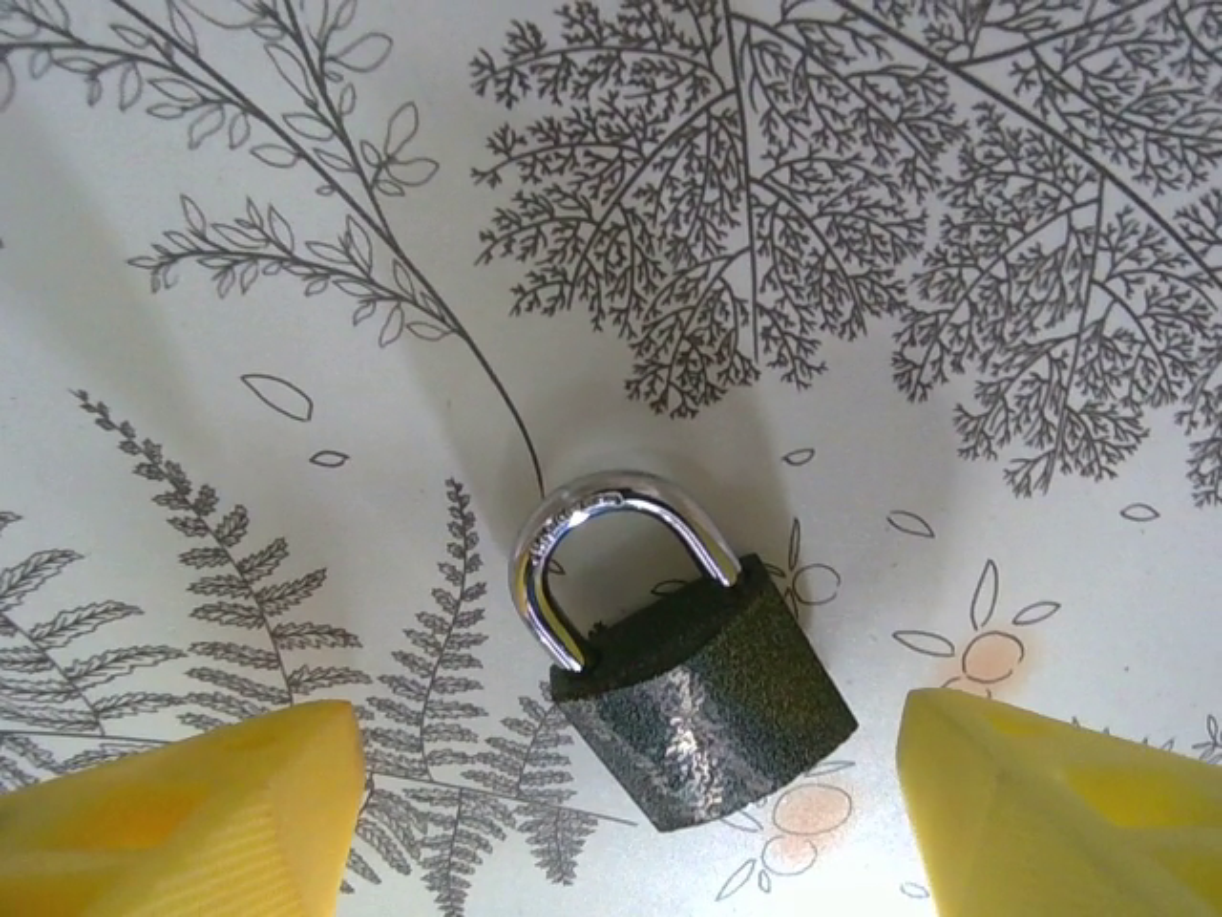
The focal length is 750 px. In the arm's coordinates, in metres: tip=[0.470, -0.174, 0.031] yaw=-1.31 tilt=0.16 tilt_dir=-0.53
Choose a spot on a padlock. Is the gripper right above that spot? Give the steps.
Padlock: pixel (707, 702)
Going straight down, the gripper lands at: (631, 732)
Offset right in the image ≈ 0.010 m
Offset up in the image ≈ 0.005 m
Image right, in the arm's axes = (cos(yaw), sin(yaw)) = (cos(-1.31), sin(-1.31)) = (0.258, -0.966)
Image up, in the arm's axes = (-sin(yaw), cos(yaw)) = (0.966, 0.258)
Move = offset right * image right + offset up * image up = 0.010 * (0.258, -0.966) + 0.005 * (0.966, 0.258) = (0.007, -0.008) m
Target = tip + move = (0.470, -0.174) + (0.007, -0.008) = (0.477, -0.182) m
Distance to move = sqrt(0.007^2 + (-0.008)^2) = 0.011 m
Lined up (within 0.02 m)? 0.011 < 0.02, so yes
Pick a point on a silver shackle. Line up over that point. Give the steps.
Silver shackle: pixel (608, 491)
Going straight down, the gripper lands at: (631, 732)
Offset right in the image ≈ -0.001 m
Offset up in the image ≈ 0.029 m
Image right, in the arm's axes = (cos(yaw), sin(yaw)) = (cos(-1.31), sin(-1.31)) = (0.258, -0.966)
Image up, in the arm's axes = (-sin(yaw), cos(yaw)) = (0.966, 0.258)
Move = offset right * image right + offset up * image up = -0.001 * (0.258, -0.966) + 0.029 * (0.966, 0.258) = (0.028, 0.008) m
Target = tip + move = (0.470, -0.174) + (0.028, 0.008) = (0.498, -0.166) m
Distance to move = sqrt(0.028^2 + 0.008^2) = 0.029 m
Lined up already (within 0.02 m)? 0.029 >= 0.02, so no
